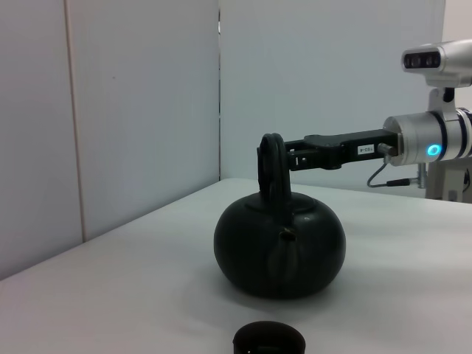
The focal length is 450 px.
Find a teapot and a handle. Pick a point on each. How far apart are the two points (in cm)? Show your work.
Teapot: at (280, 247), depth ≈ 40.2 cm
Handle: at (272, 167), depth ≈ 41.7 cm
Gap in the image plane ≈ 7.3 cm
Depth gap = 41.7 - 40.2 = 1.5 cm
Straight-line distance = sqrt(gap in the image plane^2 + depth gap^2) = sqrt(7.3^2 + 1.5^2) = 7.5 cm
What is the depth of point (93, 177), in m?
0.598
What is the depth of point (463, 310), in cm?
41.5
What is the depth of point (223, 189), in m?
0.855
